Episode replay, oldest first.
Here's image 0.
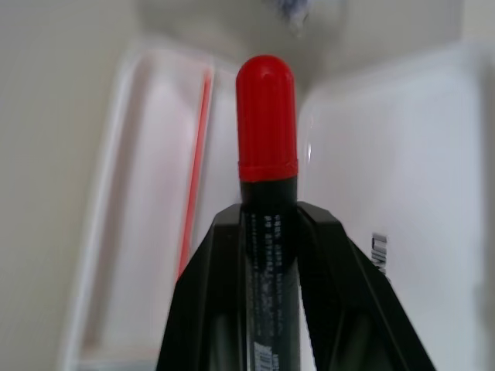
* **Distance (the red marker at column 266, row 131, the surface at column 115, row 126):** 8.3 cm
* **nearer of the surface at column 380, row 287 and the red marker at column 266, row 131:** the surface at column 380, row 287
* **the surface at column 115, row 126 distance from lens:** 13.6 cm
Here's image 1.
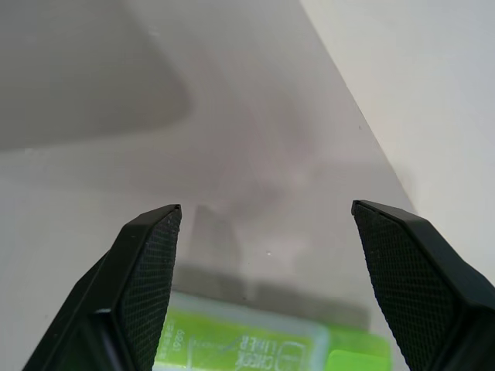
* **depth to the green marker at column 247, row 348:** 11.9 cm
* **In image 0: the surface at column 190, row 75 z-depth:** 15.5 cm
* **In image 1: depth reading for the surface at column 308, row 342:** 12.8 cm
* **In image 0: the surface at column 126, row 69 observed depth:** 14.2 cm
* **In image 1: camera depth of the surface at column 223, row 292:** 12.5 cm
